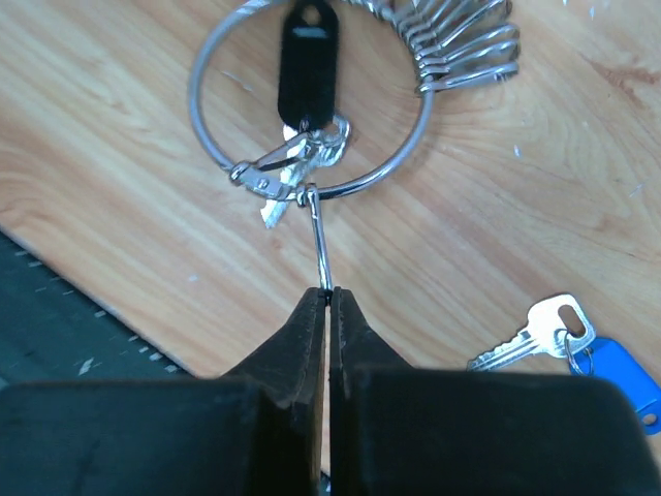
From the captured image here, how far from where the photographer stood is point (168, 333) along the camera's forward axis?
20.1 cm

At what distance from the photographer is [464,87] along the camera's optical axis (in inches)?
6.46

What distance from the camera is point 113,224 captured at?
193mm

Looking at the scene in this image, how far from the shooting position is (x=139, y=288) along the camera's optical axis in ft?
0.650

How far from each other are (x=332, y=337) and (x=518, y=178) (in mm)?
109

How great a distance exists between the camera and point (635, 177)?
0.536ft

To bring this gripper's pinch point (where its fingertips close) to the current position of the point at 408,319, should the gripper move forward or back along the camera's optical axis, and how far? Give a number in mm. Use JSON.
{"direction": "forward", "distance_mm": 36}

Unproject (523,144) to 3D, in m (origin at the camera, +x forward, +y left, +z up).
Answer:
(0.166, -0.072, 0.039)

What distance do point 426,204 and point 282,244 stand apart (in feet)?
0.199

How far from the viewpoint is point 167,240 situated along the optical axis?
192 millimetres

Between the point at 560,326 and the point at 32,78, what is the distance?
240 millimetres

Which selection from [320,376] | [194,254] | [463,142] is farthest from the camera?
[194,254]

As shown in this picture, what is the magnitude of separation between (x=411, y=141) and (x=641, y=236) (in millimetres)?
94

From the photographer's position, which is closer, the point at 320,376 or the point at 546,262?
the point at 320,376

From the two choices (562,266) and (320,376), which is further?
(562,266)

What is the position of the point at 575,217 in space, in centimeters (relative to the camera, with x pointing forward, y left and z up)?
(16.9, -9.4, 1.2)

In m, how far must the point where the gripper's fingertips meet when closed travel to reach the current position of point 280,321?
0.049

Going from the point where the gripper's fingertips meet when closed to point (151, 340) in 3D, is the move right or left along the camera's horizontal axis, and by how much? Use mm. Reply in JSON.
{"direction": "left", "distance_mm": 75}

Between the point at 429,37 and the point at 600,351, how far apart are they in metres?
0.138

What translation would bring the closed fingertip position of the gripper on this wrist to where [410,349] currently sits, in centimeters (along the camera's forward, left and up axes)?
(3.9, -4.1, -2.6)

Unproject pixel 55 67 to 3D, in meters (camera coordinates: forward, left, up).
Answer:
(0.182, 0.115, 0.075)

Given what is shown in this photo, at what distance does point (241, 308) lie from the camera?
0.194 m

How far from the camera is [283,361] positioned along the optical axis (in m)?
0.087

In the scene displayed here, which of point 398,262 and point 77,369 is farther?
point 77,369

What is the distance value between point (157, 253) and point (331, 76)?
10.5 centimetres

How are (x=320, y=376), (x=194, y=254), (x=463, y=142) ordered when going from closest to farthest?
(x=320, y=376)
(x=463, y=142)
(x=194, y=254)

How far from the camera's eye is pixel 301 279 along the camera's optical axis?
18.8 centimetres
